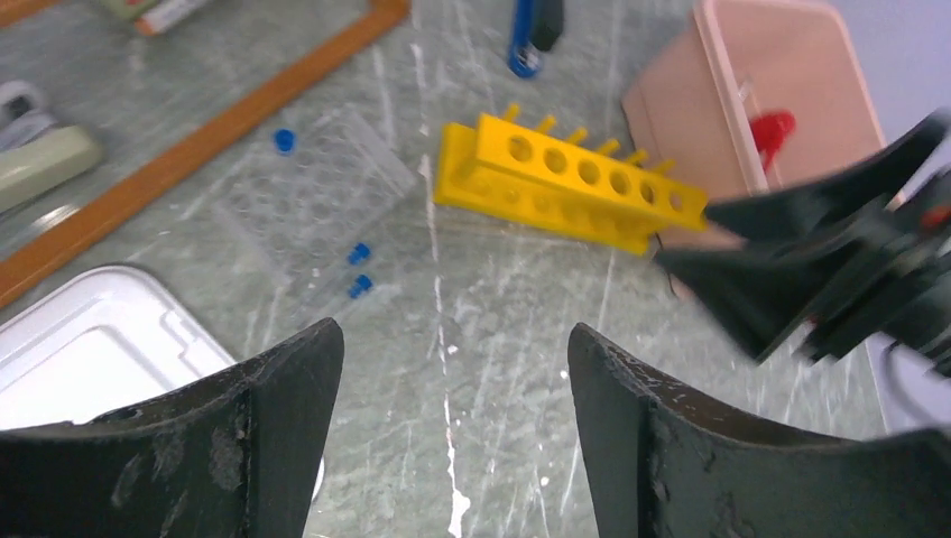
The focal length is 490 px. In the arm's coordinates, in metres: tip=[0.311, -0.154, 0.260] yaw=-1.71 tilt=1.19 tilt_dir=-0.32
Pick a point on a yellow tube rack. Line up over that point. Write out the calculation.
Yellow tube rack: at (509, 151)
Where the gripper would land: (334, 370)
Gap right in the picture ≈ 0.109 m
Gap up in the picture ≈ 0.170 m
Picture right, in the arm's axes = (cos(yaw), sin(yaw)) = (cos(-1.71), sin(-1.71)) = (-0.139, -0.990)
Picture up, in the arm's axes = (-sin(yaw), cos(yaw)) = (0.990, -0.139)
Move = gap right * picture right + gap up * picture up = 0.109 * (-0.139, -0.990) + 0.170 * (0.990, -0.139) = (0.153, -0.132) m
Goal = tip + move = (0.311, -0.154) + (0.153, -0.132) = (0.464, -0.286) m
Length of the move = sqrt(0.153^2 + (-0.132)^2) = 0.202 m
Lined up before moving (within 0.02 m)? 0.202 >= 0.02, so no
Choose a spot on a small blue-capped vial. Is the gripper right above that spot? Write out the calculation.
Small blue-capped vial: at (285, 139)
Where the gripper would land: (334, 370)
Gap right in the picture ≈ -0.056 m
Gap up in the picture ≈ 0.140 m
Picture right, in the arm's axes = (cos(yaw), sin(yaw)) = (cos(-1.71), sin(-1.71)) = (-0.139, -0.990)
Picture up, in the arm's axes = (-sin(yaw), cos(yaw)) = (0.990, -0.139)
Move = gap right * picture right + gap up * picture up = -0.056 * (-0.139, -0.990) + 0.140 * (0.990, -0.139) = (0.146, 0.036) m
Goal = tip + move = (0.311, -0.154) + (0.146, 0.036) = (0.457, -0.118) m
Length of the move = sqrt(0.146^2 + 0.036^2) = 0.150 m
Lined up (within 0.02 m)? 0.150 >= 0.02, so no
